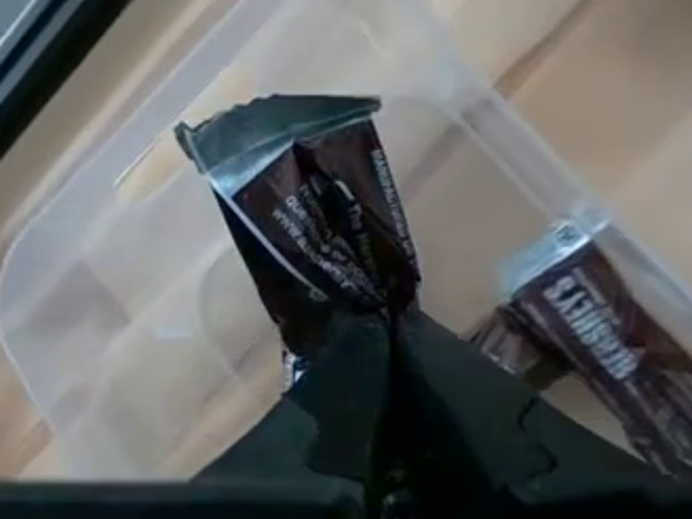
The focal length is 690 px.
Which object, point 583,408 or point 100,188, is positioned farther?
point 100,188

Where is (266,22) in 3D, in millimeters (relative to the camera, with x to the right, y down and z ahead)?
(-29, -88, 247)

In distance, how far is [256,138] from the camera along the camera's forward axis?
105 millimetres

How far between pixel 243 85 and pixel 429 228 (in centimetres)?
8.8

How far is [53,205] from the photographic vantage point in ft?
0.89

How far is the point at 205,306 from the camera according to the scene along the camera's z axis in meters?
0.25

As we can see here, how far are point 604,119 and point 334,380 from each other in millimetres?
164

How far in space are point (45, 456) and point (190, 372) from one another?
7.4 centimetres

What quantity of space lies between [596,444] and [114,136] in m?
0.24

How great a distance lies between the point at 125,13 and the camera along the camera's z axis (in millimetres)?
267

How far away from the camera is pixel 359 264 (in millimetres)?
105

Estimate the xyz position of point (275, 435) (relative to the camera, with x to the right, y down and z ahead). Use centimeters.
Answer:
(-0.7, 1.7, 6.7)

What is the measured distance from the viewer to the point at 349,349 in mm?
90

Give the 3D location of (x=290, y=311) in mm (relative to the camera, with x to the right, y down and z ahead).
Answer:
(-9, 8, 107)

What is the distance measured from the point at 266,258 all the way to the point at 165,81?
7.03 inches

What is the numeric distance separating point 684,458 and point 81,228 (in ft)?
0.72

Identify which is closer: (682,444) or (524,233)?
(682,444)

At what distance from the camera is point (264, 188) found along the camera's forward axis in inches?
4.02

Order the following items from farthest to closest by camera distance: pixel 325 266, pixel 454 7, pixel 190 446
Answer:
pixel 190 446, pixel 454 7, pixel 325 266

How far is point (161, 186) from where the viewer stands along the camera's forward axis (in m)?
0.26

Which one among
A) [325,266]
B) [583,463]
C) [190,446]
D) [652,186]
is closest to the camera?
[583,463]

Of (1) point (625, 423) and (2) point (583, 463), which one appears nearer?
(2) point (583, 463)

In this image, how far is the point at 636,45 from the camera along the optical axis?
20.8cm
